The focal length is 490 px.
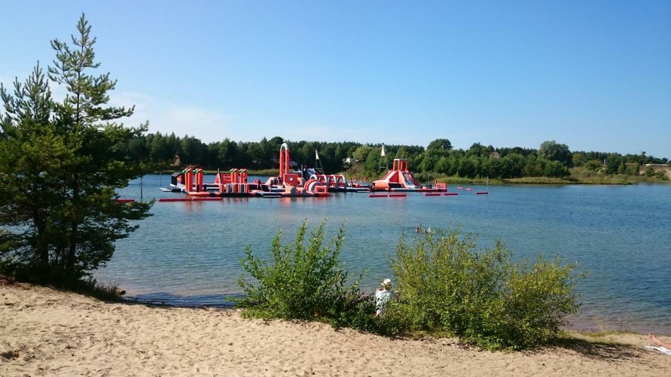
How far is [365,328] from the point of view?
859 cm

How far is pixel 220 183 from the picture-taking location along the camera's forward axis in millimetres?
48938

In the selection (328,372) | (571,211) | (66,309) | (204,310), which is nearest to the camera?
(328,372)

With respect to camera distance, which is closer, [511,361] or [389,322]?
[511,361]

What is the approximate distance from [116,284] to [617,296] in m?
13.9

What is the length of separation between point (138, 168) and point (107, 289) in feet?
9.41

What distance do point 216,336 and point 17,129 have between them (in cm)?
645

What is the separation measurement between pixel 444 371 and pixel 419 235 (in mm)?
17815

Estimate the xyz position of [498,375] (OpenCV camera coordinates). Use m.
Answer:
(2.28, 2.61, 6.82)

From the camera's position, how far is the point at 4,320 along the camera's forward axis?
739 cm

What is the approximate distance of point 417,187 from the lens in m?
63.2

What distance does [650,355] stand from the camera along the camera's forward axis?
844 cm

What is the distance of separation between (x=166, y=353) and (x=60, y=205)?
505cm

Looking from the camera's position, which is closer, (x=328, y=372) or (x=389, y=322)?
(x=328, y=372)

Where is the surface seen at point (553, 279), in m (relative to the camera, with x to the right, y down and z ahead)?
(3.69, 1.55, 8.24)

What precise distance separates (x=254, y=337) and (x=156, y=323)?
6.23ft

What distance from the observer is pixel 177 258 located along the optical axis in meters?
17.3

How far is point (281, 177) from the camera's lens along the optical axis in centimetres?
5344

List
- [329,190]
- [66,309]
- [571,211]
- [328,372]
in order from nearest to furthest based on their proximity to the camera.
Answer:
[328,372] → [66,309] → [571,211] → [329,190]

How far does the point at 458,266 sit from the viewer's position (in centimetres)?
889

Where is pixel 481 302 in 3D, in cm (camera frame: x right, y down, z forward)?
(254, 199, 848)

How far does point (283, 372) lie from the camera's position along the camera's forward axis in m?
6.38

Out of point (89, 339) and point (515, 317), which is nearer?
point (89, 339)
